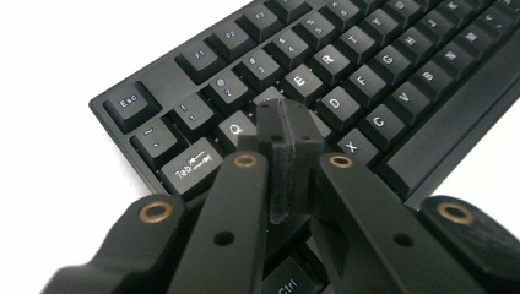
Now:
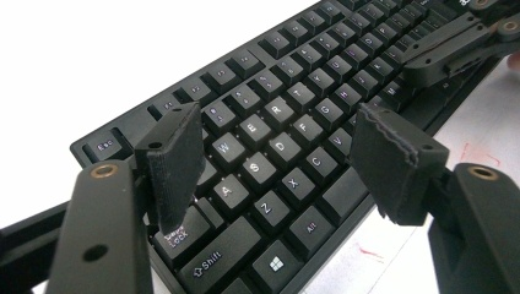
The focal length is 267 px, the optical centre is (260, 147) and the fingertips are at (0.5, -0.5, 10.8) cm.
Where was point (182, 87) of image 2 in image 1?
[214, 33]
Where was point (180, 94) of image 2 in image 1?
[213, 42]
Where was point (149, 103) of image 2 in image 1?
[175, 53]
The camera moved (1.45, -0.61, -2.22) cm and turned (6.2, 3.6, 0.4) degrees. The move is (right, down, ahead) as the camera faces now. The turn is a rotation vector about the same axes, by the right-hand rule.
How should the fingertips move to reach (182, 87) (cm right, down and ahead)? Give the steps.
In image 1: (214, 33)
Lens distortion: small
With the camera's turn undone = (214, 33) rotated by (-6.2, -3.6, -0.4) degrees = (198, 65)
Parallax in y = 65 - 87 = -22 px
Pixels from centre = 65 - 147 = -82 px
Depth = (focal length * move down - pixels from centre * move ahead) / parallax = (267 * (-0.61) - (-82) * (-2.22)) / (-22) = (-162.87 - 182.04) / (-22) = -344.91 / (-22) = 15.7 cm
Right of the camera = (x - centre x) * depth / focal length = (182 - 260) * 15.7 / 267 = -4.6 cm
Down from the camera = (y - centre y) * depth / focal length = (87 - 147) * 15.7 / 267 = -3.5 cm
From the fingertips = (right, down, depth) - fingertips = (-4.6, -3.5, 15.7) - (0.5, -0.5, 10.8) = (-5.1, -3.0, 4.9) cm
Would closing now pinch that exact spot? no
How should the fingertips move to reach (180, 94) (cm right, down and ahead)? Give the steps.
In image 1: (213, 42)
Lens distortion: small
With the camera's turn undone = (213, 42) rotated by (-6.2, -3.6, -0.4) degrees = (197, 73)
Parallax in y = 73 - 94 = -21 px
Pixels from centre = 73 - 147 = -74 px
Depth = (focal length * move down - pixels from centre * move ahead) / parallax = (267 * (-0.61) - (-74) * (-2.22)) / (-21) = (-162.87 - 164.28) / (-21) = -327.15 / (-21) = 15.6 cm
Right of the camera = (x - centre x) * depth / focal length = (180 - 260) * 15.6 / 267 = -4.7 cm
Down from the camera = (y - centre y) * depth / focal length = (94 - 147) * 15.6 / 267 = -3.1 cm
From the fingertips = (right, down, depth) - fingertips = (-4.7, -3.1, 15.6) - (0.5, -0.5, 10.8) = (-5.2, -2.6, 4.8) cm
Would closing now pinch that exact spot? no
